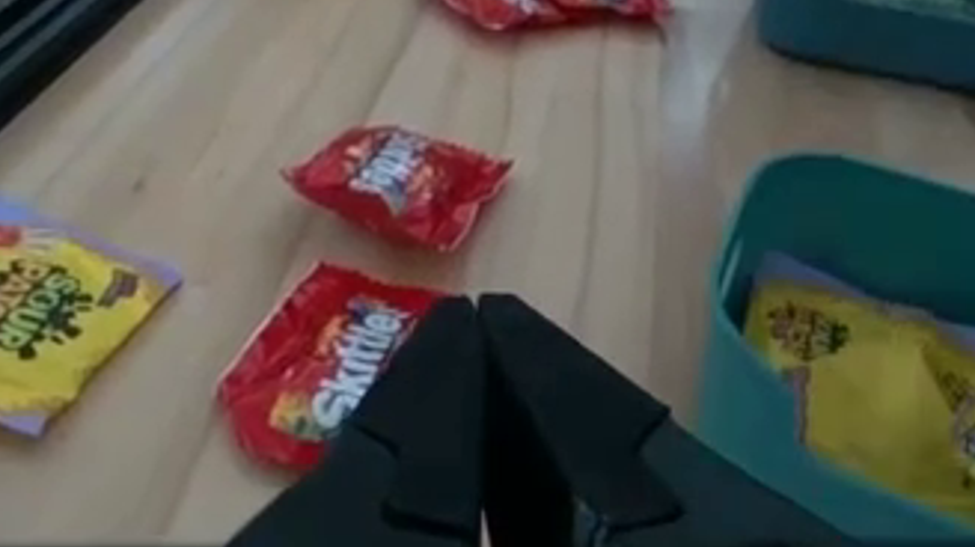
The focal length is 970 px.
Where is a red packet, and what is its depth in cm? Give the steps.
Pixel: (402, 182)
Edge pixels: (310, 157), (481, 209)
Span in the image = √((481 - 310)² + (209 - 157)²) = 179 px
Actual span ≈ 6.1 cm
Depth = focal length × actual span / span in the image = 970 × 6.1 / 179 = 33.1 cm
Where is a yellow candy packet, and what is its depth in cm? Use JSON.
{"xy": [19, 301], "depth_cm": 28.0}
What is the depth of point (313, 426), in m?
0.247
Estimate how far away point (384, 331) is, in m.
0.279
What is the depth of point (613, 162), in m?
0.377
